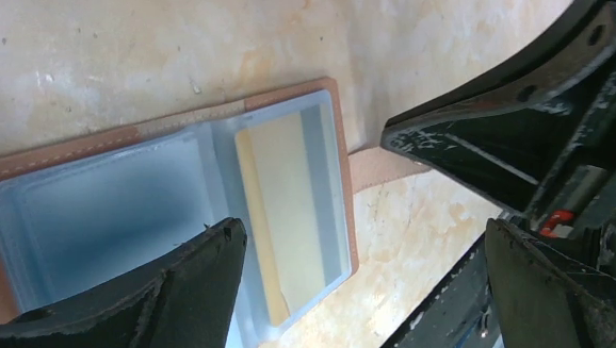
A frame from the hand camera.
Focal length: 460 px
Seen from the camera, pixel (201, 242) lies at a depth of 0.125 metres.
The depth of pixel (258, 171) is 0.186 metres.
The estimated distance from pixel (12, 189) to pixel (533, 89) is 0.174 metres.
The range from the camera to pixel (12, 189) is 0.130 metres.
